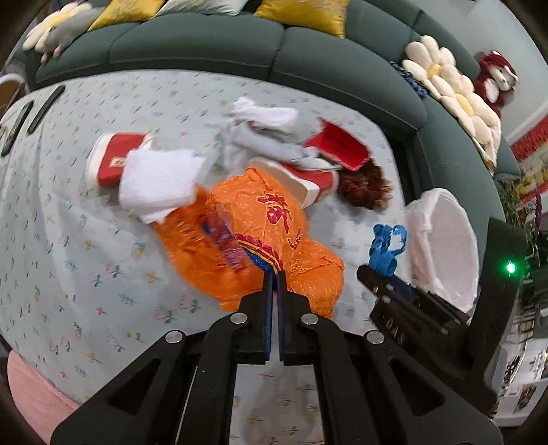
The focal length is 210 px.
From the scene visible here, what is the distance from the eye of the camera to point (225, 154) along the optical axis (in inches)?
10.37

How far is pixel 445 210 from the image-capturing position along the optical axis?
0.365 m

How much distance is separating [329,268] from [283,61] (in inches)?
28.79

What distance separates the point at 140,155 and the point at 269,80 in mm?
665

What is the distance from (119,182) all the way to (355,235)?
0.320 m

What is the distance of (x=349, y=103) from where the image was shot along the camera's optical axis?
2.277ft

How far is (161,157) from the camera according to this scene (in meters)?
0.199

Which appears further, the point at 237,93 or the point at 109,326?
the point at 237,93

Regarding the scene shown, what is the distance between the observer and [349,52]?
24.90 inches

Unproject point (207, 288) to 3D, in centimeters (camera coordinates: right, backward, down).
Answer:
(-6.5, -18.9, 6.4)

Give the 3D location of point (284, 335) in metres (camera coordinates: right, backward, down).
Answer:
(0.004, -0.075, 0.045)

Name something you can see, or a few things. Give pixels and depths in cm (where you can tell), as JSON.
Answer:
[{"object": "white cloth", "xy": [158, 181], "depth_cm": 18.6}, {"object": "blue tape", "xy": [385, 250]}, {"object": "green sofa", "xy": [240, 45], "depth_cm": 53.5}, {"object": "flowered tablecloth", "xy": [86, 257]}, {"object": "orange plastic bag", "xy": [260, 240], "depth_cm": 12.3}, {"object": "white-lined bin", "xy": [445, 246], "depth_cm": 39.9}]

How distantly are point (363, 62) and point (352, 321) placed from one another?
36.37 inches

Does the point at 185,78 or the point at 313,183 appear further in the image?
the point at 185,78

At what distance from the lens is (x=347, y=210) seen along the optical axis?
0.931 feet

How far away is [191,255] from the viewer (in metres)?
0.198

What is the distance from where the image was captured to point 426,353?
7.3 cm

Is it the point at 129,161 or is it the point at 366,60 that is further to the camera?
the point at 366,60
